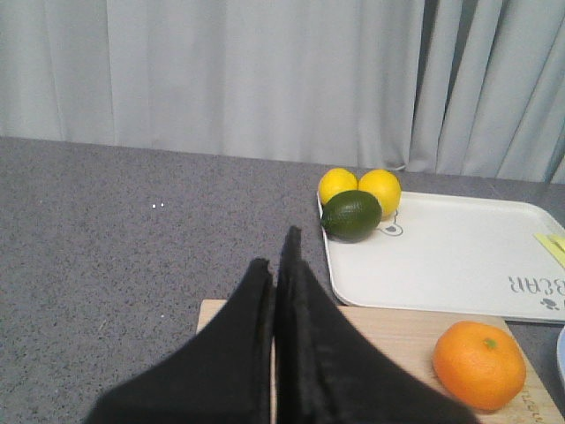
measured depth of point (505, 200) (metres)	0.759
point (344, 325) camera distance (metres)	0.086
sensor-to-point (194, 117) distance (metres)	0.738
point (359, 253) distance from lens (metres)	0.576
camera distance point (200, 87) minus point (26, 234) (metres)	0.175
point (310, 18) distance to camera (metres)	0.666
